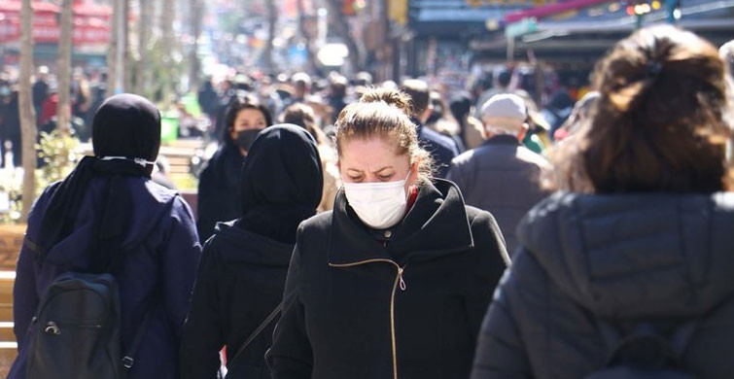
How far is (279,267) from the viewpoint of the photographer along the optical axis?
9242 millimetres

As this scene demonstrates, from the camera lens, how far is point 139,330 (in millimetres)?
8930

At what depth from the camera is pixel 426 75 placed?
2761 inches

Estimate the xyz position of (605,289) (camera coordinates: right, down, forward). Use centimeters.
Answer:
(44, 18, 483)

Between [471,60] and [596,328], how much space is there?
161ft

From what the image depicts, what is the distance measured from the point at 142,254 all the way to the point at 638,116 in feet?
14.2

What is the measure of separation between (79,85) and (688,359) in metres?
41.9

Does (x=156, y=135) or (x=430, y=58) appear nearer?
(x=156, y=135)

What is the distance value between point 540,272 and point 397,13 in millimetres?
65220

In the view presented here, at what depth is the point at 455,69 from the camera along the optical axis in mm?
63656

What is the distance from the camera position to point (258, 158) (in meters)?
9.58

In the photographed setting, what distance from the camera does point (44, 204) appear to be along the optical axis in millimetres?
9211

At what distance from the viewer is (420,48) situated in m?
73.2

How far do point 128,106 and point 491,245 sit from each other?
98.6 inches

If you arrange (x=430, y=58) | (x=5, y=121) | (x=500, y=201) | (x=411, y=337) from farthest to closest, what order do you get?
(x=430, y=58) > (x=5, y=121) > (x=500, y=201) > (x=411, y=337)

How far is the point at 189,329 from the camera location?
8977 mm

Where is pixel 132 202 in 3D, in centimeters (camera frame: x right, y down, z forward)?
(-82, 5, 915)

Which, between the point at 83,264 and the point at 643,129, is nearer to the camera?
the point at 643,129

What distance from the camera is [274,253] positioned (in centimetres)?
923

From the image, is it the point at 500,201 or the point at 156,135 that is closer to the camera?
the point at 156,135

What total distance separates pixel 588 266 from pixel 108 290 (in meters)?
4.01

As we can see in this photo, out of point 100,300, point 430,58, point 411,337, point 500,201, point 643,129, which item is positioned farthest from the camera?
point 430,58

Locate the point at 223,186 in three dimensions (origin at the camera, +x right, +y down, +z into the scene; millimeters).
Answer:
(-818, -19, 14883)
